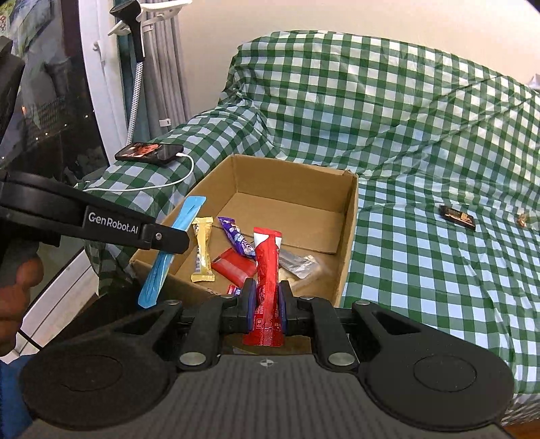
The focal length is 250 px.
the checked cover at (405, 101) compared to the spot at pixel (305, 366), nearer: the spot at pixel (305, 366)
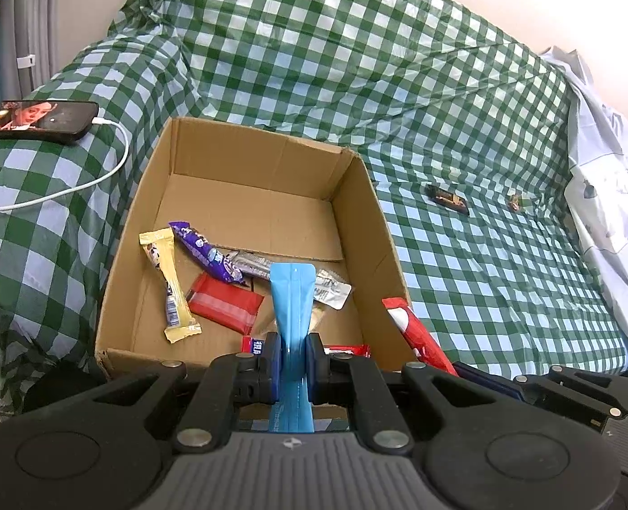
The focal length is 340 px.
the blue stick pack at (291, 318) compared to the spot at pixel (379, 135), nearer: the blue stick pack at (291, 318)
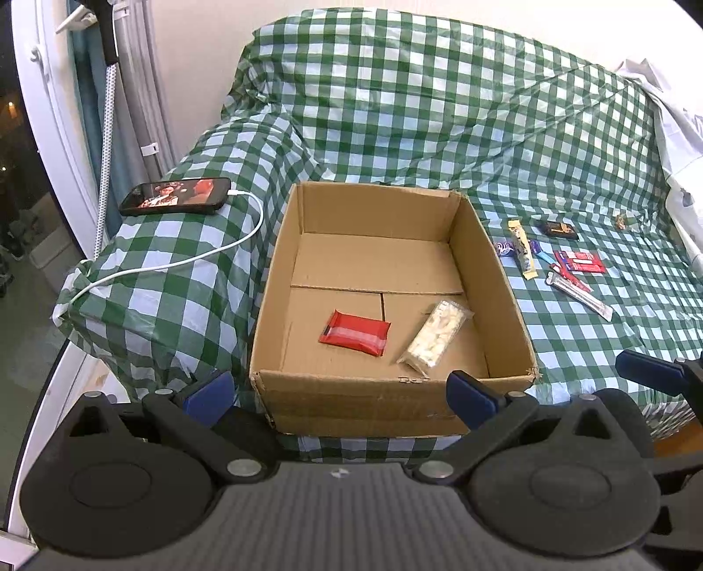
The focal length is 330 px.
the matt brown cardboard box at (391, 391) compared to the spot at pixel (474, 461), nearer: the spot at pixel (474, 461)
